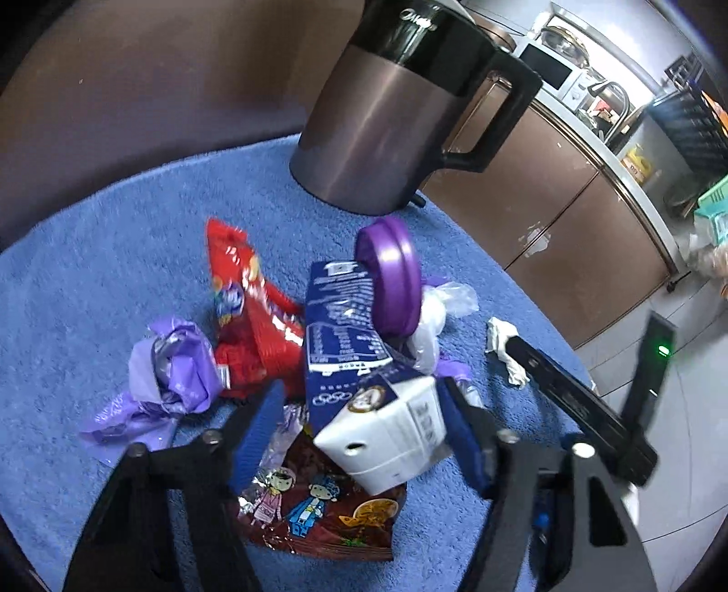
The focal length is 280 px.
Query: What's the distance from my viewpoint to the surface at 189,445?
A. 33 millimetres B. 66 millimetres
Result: B. 66 millimetres
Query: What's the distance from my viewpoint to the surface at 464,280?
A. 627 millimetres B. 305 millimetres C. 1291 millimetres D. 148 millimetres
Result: B. 305 millimetres
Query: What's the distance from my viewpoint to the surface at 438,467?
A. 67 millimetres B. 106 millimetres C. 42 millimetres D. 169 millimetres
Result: D. 169 millimetres
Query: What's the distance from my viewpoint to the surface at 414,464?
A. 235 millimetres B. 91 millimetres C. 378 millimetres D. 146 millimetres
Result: B. 91 millimetres
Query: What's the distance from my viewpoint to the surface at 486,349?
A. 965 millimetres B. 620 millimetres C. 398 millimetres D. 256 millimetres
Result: D. 256 millimetres
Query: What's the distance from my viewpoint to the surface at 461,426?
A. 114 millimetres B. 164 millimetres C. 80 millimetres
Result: C. 80 millimetres
